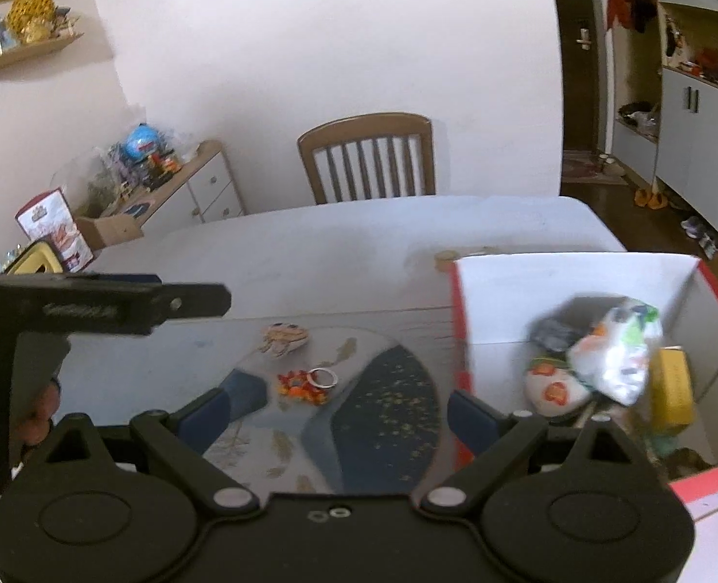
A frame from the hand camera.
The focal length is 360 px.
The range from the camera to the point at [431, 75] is 42 inches.
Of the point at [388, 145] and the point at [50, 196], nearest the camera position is the point at [50, 196].
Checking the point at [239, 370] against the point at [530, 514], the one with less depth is the point at [530, 514].
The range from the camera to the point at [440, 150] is 49 inches.
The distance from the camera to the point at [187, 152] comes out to 45 inches.
